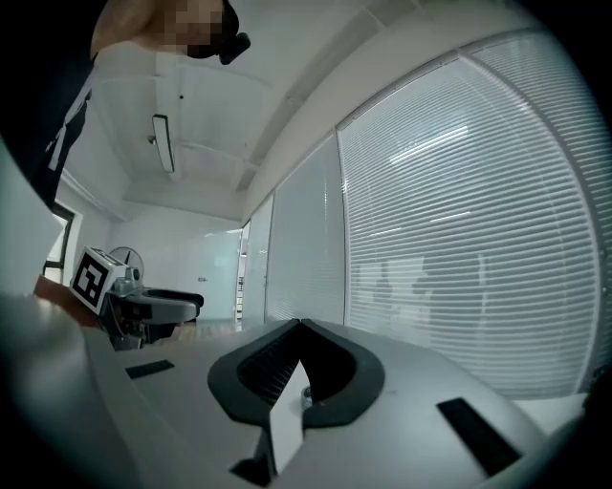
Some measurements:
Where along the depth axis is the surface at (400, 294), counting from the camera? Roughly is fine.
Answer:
42 cm or so.
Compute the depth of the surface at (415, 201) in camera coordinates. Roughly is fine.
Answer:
The camera is 41 cm from the surface at (415, 201).
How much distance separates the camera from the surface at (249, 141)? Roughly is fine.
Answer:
Approximately 160 cm.
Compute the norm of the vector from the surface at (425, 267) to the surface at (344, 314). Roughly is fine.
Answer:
Around 37 cm, point to point.
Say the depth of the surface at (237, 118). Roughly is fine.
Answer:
It's about 129 cm away.
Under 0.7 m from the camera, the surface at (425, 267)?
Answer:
yep
